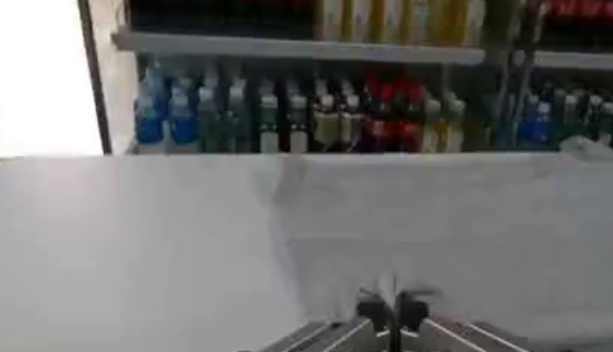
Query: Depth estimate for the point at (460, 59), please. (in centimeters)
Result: ~123.4 cm
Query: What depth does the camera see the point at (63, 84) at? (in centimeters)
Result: ~184.3 cm
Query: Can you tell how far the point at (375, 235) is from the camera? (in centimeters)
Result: ~37.7 cm
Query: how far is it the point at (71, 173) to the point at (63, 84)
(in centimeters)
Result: ~157.3 cm
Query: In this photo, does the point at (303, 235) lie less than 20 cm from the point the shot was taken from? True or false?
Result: false
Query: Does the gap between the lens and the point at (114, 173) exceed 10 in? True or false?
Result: true
